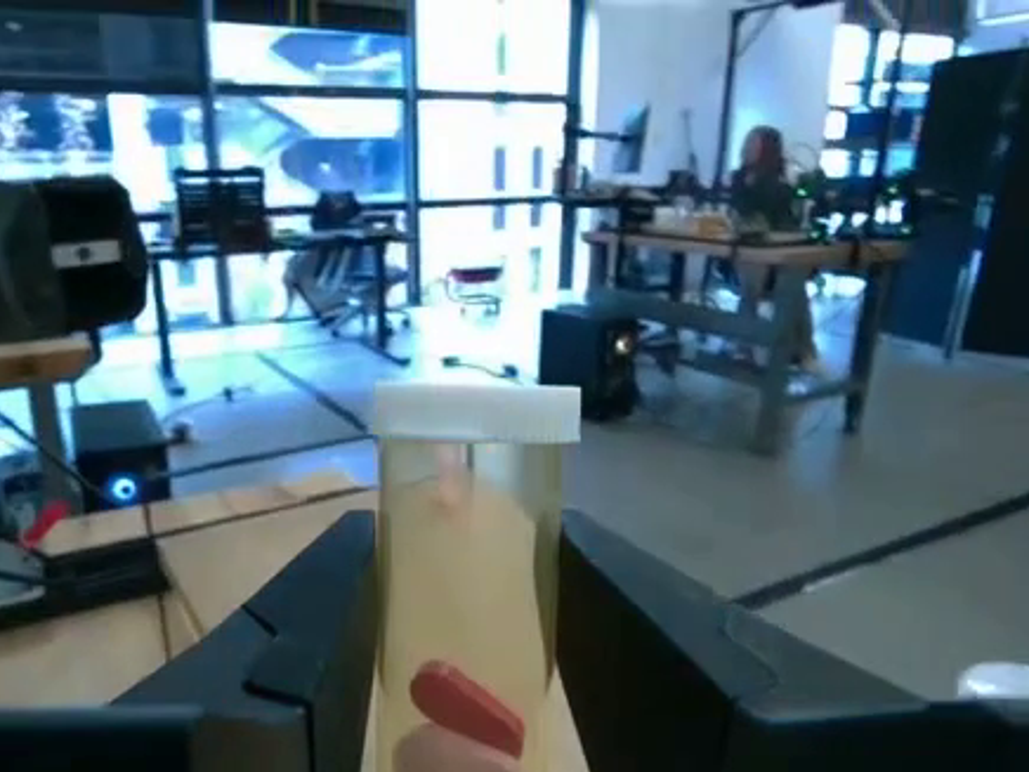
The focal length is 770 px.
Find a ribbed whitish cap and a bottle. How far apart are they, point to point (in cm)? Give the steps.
Ribbed whitish cap: at (423, 411), depth ≈ 9.6 cm
Bottle: at (470, 437), depth ≈ 9.6 cm
Gap across the image ≈ 0.7 cm
Depth gap = 9.6 − 9.6 = 0.0 cm
Total distance = √(gap across the image² + depth gap²) = √(0.7² + 0.0²) = 0.7 cm
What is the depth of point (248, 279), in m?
4.76
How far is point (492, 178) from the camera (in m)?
4.86
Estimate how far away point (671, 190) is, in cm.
370.7
